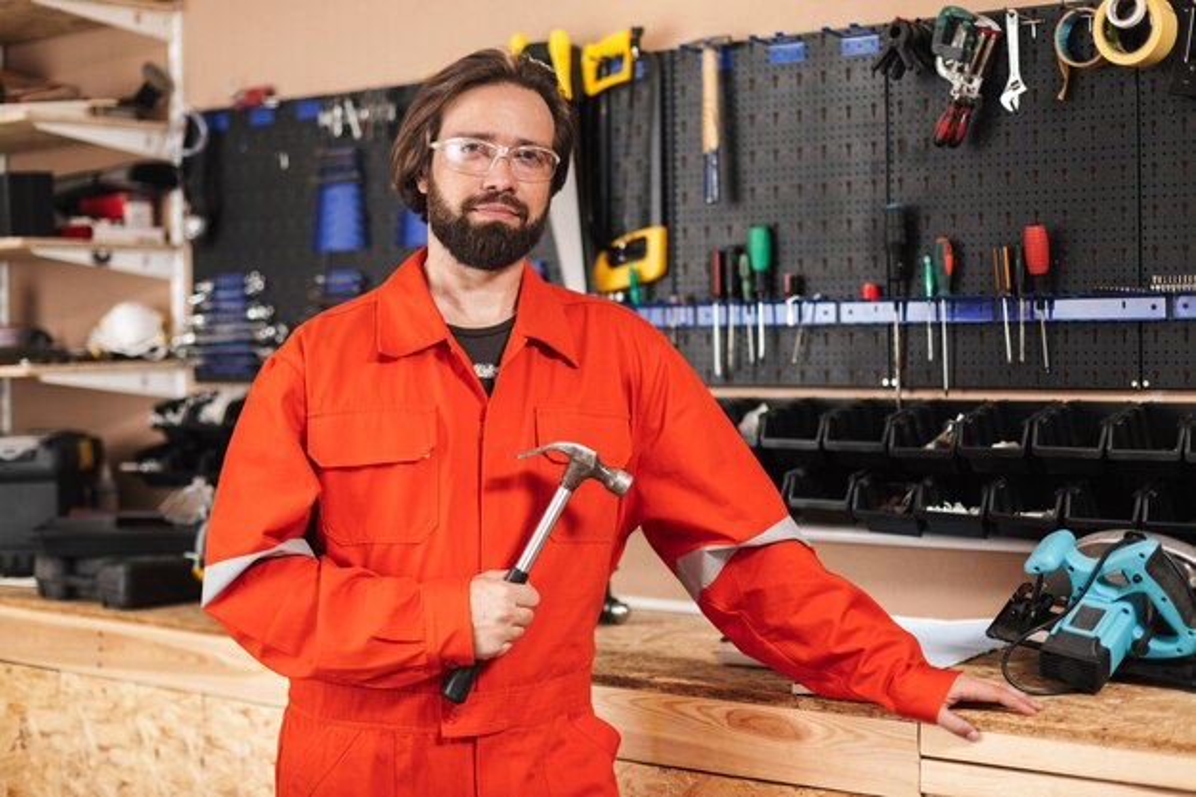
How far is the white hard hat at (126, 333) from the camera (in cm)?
446.1
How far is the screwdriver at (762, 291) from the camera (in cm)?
342.2
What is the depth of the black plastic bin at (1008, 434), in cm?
294.5
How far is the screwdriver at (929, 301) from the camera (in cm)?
319.7
